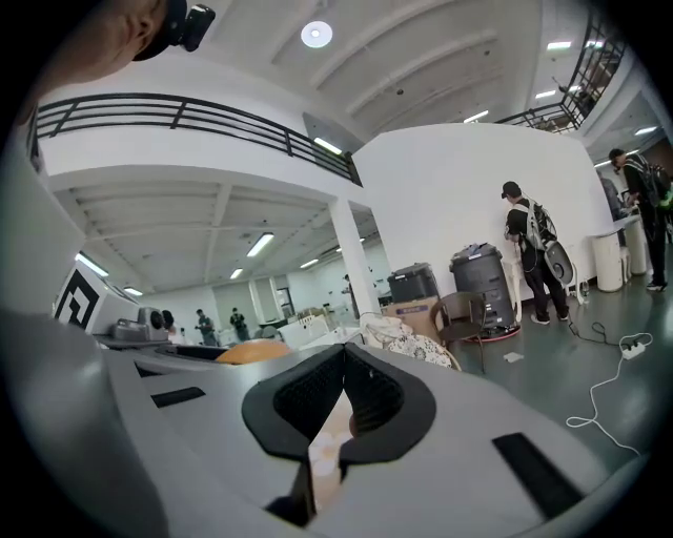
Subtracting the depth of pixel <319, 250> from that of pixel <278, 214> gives -253cm.
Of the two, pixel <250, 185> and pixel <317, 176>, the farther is pixel <317, 176>.
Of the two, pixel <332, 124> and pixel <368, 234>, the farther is pixel <368, 234>.
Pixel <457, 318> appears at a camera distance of 142cm.
